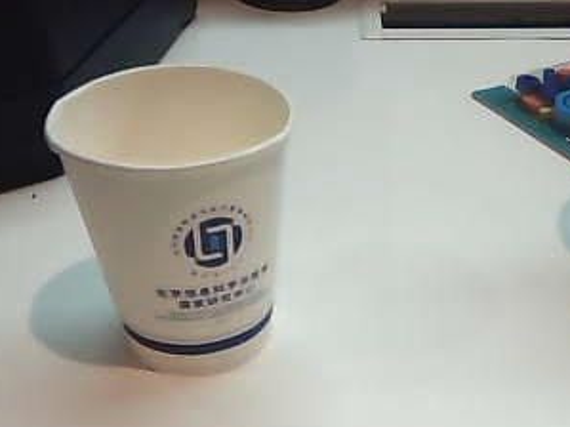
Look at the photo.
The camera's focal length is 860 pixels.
From this photo, how wide is the cup located at (145, 195) (cm)? -> That'd be about 5.9cm.
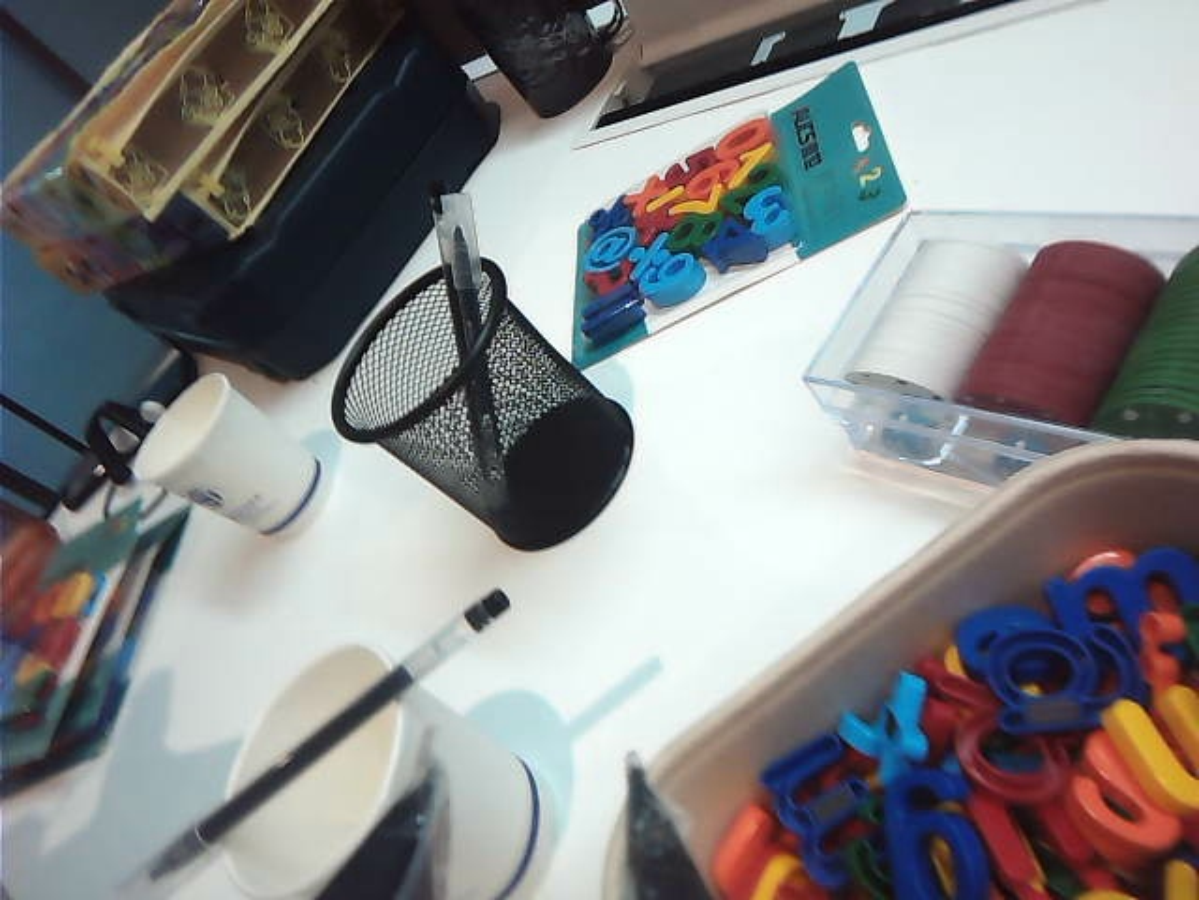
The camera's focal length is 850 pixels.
From this photo, how wide is the pen container located at (452, 383) (cm)? -> That'd be about 7.5cm.
